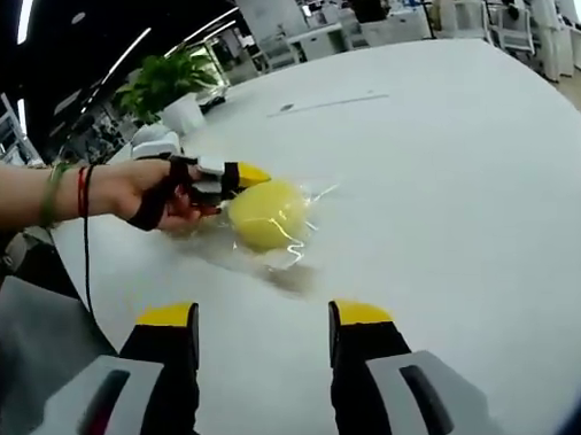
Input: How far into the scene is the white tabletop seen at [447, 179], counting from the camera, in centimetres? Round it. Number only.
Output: 23
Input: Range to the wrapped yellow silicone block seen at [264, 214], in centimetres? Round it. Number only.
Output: 24
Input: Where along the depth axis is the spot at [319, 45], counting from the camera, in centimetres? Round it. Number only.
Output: 249
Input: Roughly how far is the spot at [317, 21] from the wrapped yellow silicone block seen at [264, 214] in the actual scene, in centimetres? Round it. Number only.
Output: 572
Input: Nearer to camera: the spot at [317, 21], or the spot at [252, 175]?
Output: spot at [252, 175]
